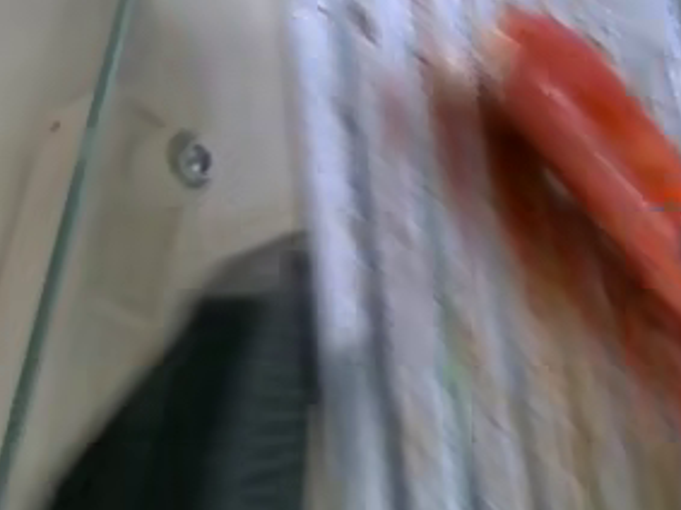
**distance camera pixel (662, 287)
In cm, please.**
13 cm

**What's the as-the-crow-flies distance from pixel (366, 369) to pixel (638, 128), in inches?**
2 in

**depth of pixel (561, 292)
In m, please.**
0.13 m

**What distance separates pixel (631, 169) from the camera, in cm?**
12 cm

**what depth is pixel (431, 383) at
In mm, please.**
103 mm

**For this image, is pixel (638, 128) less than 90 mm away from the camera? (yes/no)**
No

